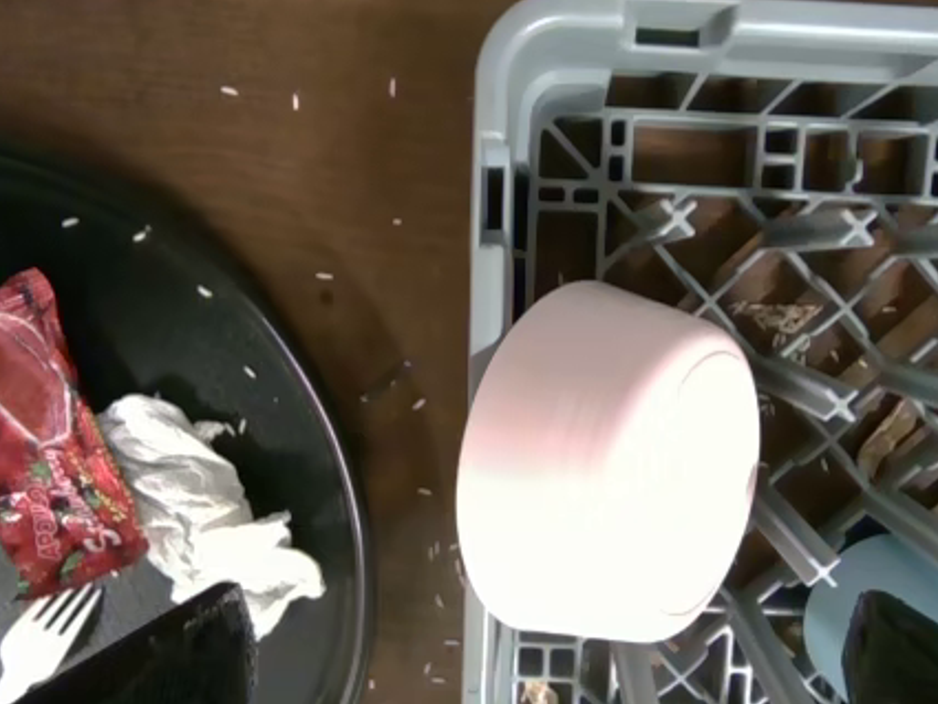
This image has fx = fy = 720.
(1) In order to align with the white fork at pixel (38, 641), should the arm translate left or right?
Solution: Left
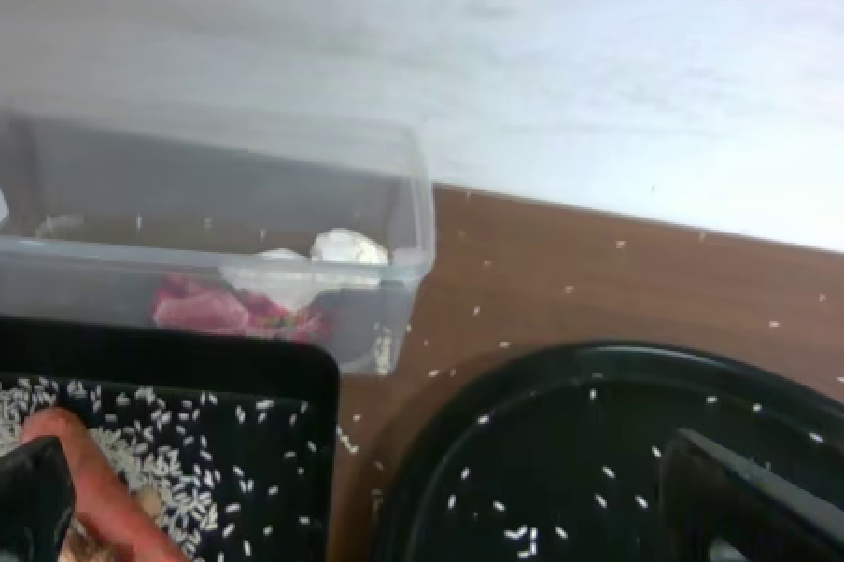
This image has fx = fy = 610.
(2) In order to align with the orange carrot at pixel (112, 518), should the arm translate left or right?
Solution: Left
